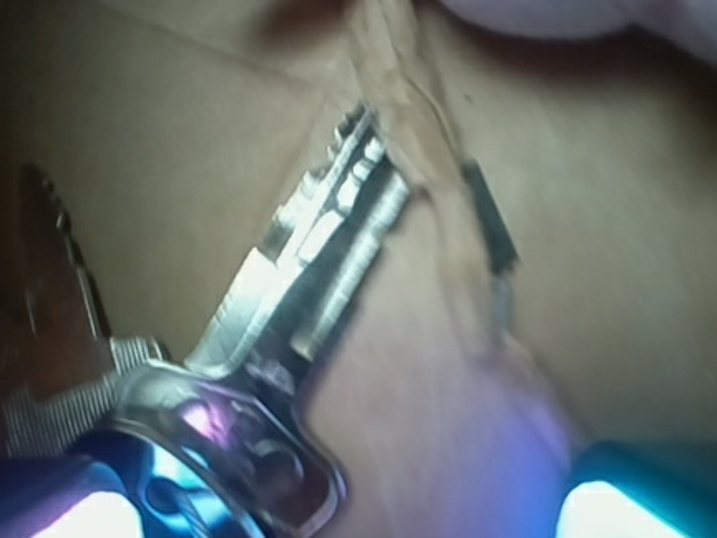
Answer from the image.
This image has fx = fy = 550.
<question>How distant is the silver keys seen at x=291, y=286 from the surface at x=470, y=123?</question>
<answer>3.1 centimeters.</answer>
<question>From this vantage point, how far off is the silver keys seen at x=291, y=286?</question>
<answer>7.1 centimeters.</answer>
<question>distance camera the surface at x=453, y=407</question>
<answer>6.6 centimeters.</answer>
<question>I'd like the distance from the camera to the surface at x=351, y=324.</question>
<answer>6.9 centimeters.</answer>
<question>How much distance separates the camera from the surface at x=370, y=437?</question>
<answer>6.7 centimeters.</answer>
